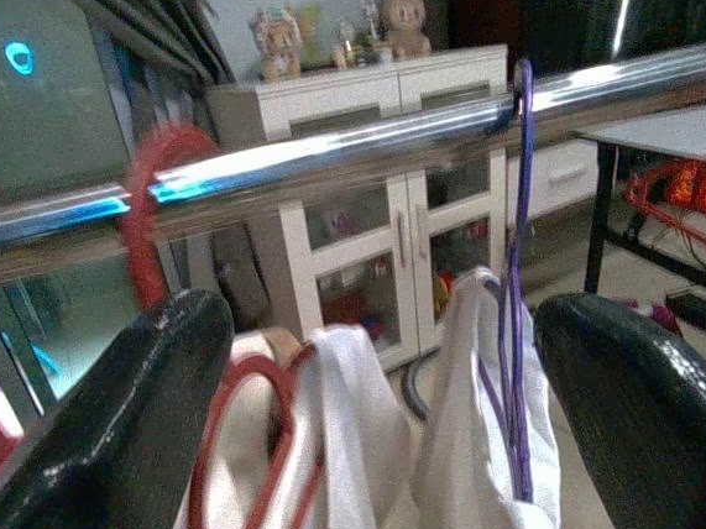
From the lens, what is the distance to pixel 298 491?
22.5 cm

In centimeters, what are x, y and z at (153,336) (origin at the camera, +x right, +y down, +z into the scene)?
(-3.0, 1.1, 7.6)

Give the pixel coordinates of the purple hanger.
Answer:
(513,281)

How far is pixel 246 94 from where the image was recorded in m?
1.006

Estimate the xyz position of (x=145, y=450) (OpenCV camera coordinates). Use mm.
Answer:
(-27, 25, 66)

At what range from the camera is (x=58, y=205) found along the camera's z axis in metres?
0.139

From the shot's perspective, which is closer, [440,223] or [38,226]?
[38,226]

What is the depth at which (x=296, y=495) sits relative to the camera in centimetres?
22.3

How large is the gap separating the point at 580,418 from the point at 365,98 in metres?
1.034

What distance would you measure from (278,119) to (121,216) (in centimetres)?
88.0

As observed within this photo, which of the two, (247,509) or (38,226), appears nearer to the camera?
(38,226)

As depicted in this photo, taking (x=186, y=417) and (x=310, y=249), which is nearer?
(x=186, y=417)

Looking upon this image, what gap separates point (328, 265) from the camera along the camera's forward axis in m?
1.092

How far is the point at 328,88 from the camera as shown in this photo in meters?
1.016

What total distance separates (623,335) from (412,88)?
3.626 ft

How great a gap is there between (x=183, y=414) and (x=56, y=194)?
0.093m

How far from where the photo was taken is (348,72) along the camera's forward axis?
3.411 feet

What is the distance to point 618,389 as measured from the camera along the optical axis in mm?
77
